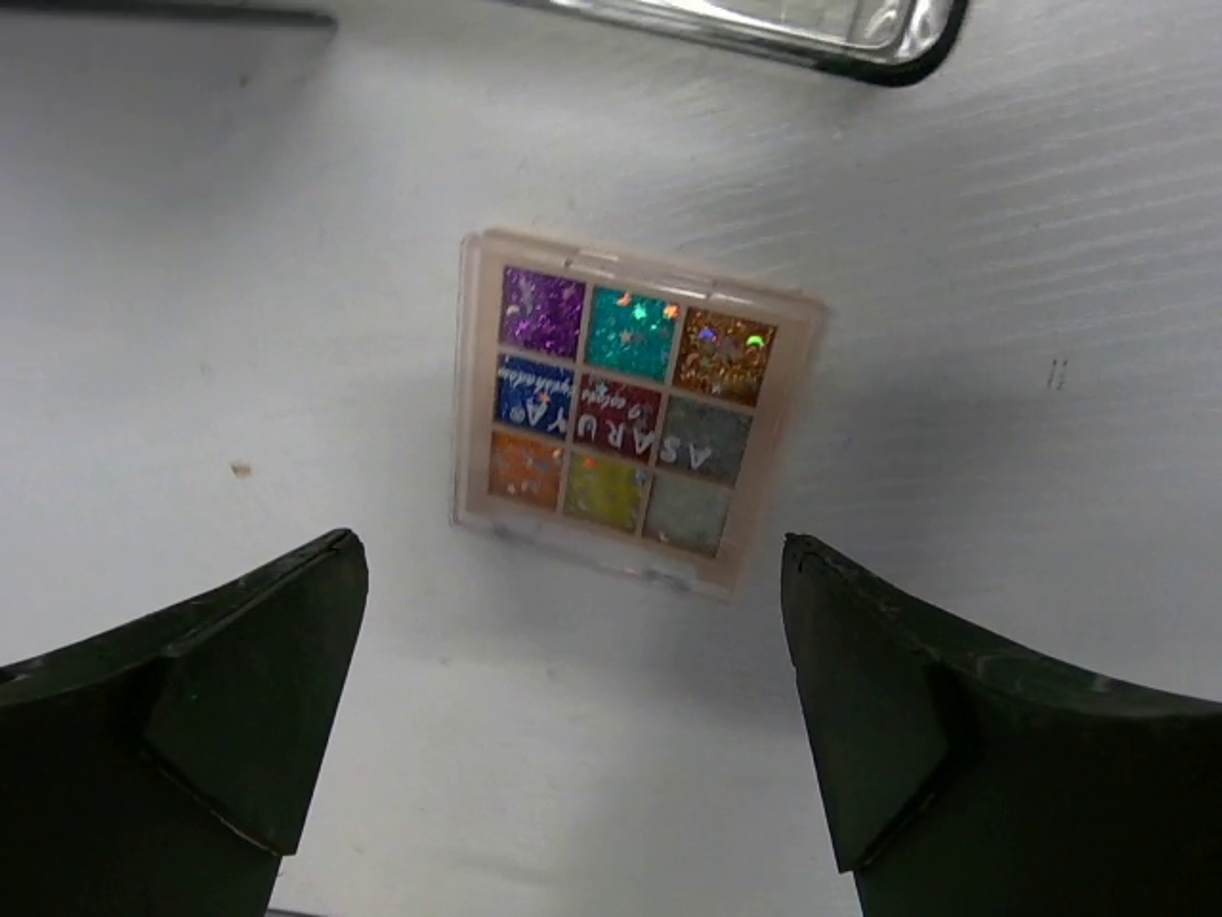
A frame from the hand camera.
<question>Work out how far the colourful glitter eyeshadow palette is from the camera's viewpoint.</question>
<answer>Roughly 15.9 cm</answer>
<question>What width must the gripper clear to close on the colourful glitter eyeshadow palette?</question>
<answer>Roughly 7.3 cm</answer>
